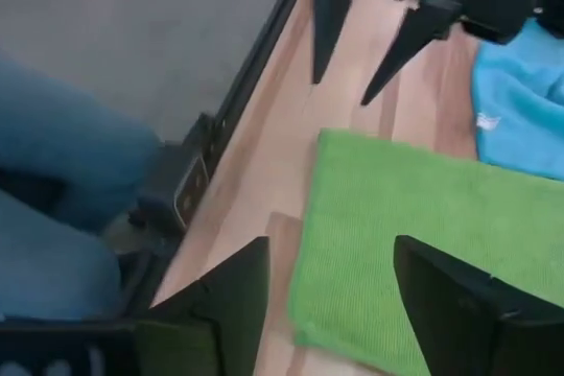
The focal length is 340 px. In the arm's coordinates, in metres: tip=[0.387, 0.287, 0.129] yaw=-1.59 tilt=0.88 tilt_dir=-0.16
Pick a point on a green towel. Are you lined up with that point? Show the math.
Green towel: at (541, 230)
Going straight down, the gripper lands at: (279, 316)
Offset right in the image: about 0.230 m
Offset up in the image: about 0.077 m
Image right, in the arm's axes = (cos(yaw), sin(yaw)) = (cos(-1.59), sin(-1.59)) = (-0.019, -1.000)
Image up, in the arm's axes = (-sin(yaw), cos(yaw)) = (1.000, -0.019)
Move = offset right * image right + offset up * image up = 0.230 * (-0.019, -1.000) + 0.077 * (1.000, -0.019) = (0.073, -0.231) m
Target = tip + move = (0.387, 0.287) + (0.073, -0.231) = (0.460, 0.056) m
Length of the move = sqrt(0.073^2 + (-0.231)^2) = 0.242 m
Lined up (within 0.02 m)? 0.242 >= 0.02, so no
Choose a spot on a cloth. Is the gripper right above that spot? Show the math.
Cloth: at (553, 94)
Going straight down, the gripper lands at: (279, 316)
Offset right in the image: about 0.305 m
Offset up in the image: about 0.248 m
Image right, in the arm's axes = (cos(yaw), sin(yaw)) = (cos(-1.59), sin(-1.59)) = (-0.019, -1.000)
Image up, in the arm's axes = (-sin(yaw), cos(yaw)) = (1.000, -0.019)
Move = offset right * image right + offset up * image up = 0.305 * (-0.019, -1.000) + 0.248 * (1.000, -0.019) = (0.242, -0.310) m
Target = tip + move = (0.387, 0.287) + (0.242, -0.310) = (0.629, -0.023) m
Length of the move = sqrt(0.242^2 + (-0.310)^2) = 0.393 m
Lined up (within 0.02 m)? 0.393 >= 0.02, so no
